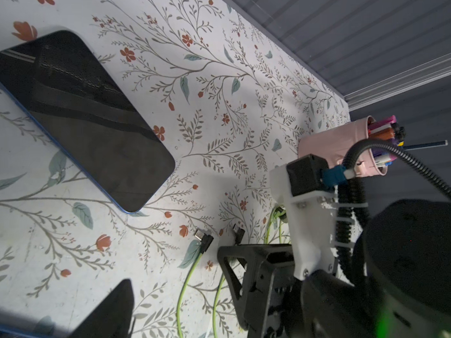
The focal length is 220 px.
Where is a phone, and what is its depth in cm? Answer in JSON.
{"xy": [49, 71], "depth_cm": 17.1}
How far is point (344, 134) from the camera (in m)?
0.353
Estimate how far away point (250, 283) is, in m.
0.171
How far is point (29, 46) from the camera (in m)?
0.166
